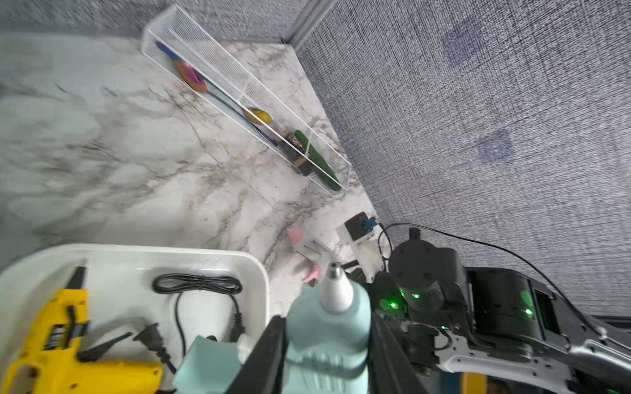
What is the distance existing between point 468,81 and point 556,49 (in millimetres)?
137

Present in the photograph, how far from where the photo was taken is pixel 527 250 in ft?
1.89

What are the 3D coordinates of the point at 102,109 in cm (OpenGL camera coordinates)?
(-28.8, 11.3, -28.7)

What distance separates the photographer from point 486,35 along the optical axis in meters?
0.44

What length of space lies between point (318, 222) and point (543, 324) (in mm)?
382

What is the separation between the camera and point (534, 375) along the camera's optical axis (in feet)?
1.11

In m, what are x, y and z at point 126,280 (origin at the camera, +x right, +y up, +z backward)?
(-0.235, -0.090, -0.264)

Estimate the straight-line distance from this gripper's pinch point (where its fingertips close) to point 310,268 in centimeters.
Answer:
37.4

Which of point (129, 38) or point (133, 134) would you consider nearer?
point (133, 134)

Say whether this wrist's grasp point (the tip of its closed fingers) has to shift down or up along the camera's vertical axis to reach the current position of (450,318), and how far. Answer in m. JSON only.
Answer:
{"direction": "down", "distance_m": 0.064}

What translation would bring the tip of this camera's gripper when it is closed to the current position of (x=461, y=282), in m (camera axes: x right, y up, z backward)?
(0.127, -0.019, -0.108)

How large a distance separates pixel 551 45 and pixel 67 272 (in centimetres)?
79.1

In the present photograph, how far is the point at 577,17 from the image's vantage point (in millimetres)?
377

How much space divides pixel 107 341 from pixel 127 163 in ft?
0.65

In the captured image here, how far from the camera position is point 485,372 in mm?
377

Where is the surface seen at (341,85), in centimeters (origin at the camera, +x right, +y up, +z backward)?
(5.6, 31.0, -63.1)

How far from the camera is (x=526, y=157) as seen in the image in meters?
0.49

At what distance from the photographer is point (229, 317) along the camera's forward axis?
13.23 inches

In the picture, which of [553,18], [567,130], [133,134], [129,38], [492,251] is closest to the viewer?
[133,134]

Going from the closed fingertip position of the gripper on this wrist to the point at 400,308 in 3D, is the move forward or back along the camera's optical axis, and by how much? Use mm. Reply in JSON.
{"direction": "forward", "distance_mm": 179}

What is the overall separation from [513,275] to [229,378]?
0.903 ft

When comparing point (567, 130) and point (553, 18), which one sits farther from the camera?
point (567, 130)

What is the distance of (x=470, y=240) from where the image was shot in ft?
2.10

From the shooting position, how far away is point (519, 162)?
504 mm

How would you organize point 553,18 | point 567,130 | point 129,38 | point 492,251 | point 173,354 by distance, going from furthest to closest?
point 492,251 → point 567,130 → point 553,18 → point 129,38 → point 173,354

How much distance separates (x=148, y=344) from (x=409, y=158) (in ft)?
2.10
